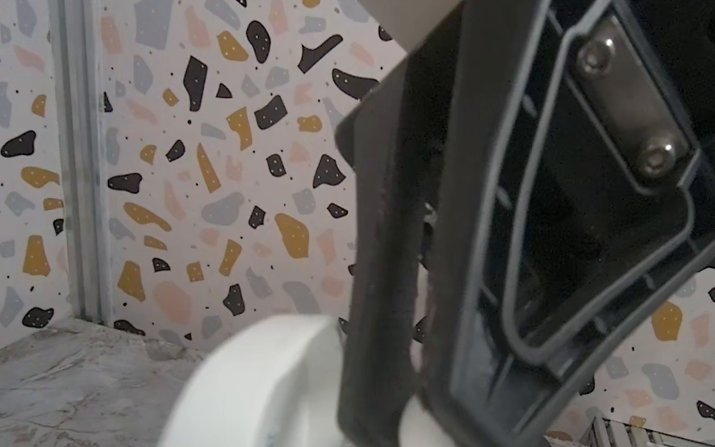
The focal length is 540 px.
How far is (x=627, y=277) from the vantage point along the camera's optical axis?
0.284ft

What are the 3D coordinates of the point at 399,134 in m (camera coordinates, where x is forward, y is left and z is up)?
(0.111, -0.009, 0.015)

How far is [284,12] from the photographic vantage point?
714 millimetres

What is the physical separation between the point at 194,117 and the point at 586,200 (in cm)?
71.2

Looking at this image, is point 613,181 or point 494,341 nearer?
point 494,341

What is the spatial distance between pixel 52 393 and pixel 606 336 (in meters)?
0.655

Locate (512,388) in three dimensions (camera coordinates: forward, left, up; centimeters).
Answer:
(7.0, -2.2, -2.1)

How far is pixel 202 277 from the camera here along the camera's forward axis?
805 millimetres

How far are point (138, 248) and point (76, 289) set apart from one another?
0.330 feet

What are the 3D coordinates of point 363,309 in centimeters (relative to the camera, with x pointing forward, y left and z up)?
(8.7, -0.1, -1.3)

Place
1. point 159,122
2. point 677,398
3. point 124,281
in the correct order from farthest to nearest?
point 124,281 > point 159,122 > point 677,398

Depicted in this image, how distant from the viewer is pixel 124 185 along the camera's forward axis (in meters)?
0.804

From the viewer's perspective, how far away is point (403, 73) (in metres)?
0.125

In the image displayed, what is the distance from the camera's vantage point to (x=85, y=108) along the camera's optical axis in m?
0.767

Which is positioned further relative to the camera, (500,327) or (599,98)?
(599,98)

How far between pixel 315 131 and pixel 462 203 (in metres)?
0.660

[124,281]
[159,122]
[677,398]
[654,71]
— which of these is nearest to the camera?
[654,71]

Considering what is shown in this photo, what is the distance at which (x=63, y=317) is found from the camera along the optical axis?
81.3 centimetres

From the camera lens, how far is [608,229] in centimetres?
10.5

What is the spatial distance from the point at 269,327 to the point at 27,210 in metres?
0.757

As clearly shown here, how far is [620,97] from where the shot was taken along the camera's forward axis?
0.100m

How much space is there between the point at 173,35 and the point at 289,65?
143mm
